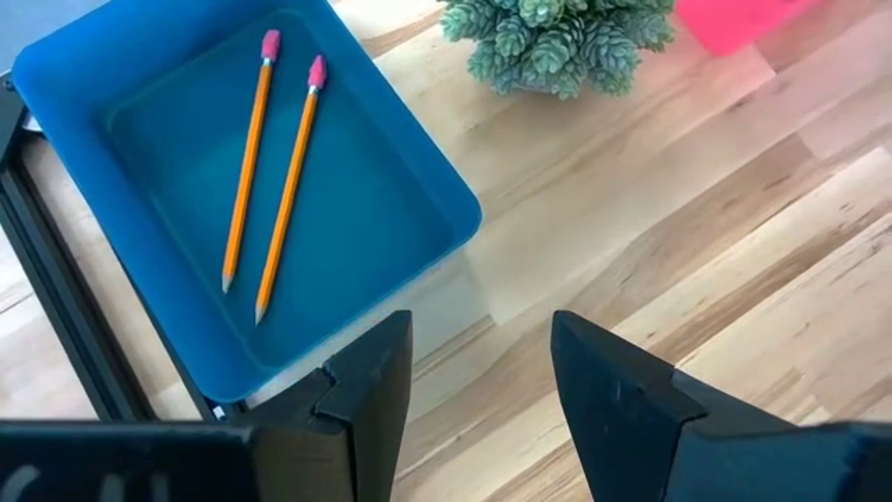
Which side of the pink eraser at pixel (273, 36) do I nudge, right or left, so it ends up farther from the middle of the image?

right

If a marble started at the pink eraser at pixel (273, 36) and rolled straight toward the left edge of the photo, would it cross the photo's centre line?

no

If arms enter from the left and right edges of the photo and the nearer arm always does the grasp, should the right arm take the blue bin at pixel (137, 81)?

no

